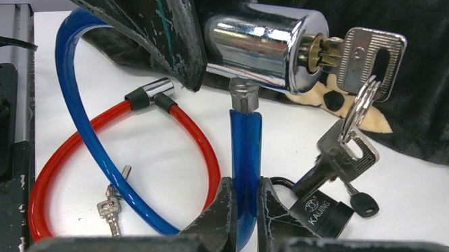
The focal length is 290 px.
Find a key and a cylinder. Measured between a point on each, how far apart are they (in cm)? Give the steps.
Key: at (108, 206), depth ~ 26.4 cm
Cylinder: at (254, 31), depth ~ 8.6 cm
Offset in the image plane ~ 15.8 cm
Depth offset = 26.4 - 8.6 = 17.8 cm
Total distance = sqrt(offset in the image plane**2 + depth offset**2) = sqrt(15.8**2 + 17.8**2) = 23.8 cm
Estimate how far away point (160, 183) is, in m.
0.292
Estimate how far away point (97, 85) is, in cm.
38.5
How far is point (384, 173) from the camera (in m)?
0.348
